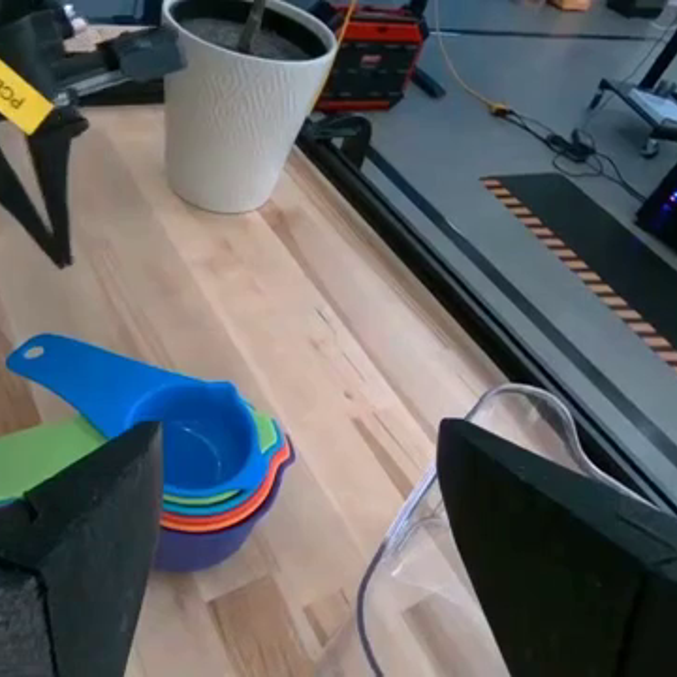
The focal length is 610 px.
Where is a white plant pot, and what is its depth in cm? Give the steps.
Location: (241, 94)
Edge pixels: (166, 106), (311, 106)
Span in pixels = 311 - 166 = 145 px
Physical span: about 11.0 cm
Distance = focal length * physical span / span in pixels = 610 * 11.0 / 145 = 46.3 cm
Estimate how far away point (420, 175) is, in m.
2.455
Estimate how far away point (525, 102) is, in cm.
322.7
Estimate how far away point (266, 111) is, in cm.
44.1
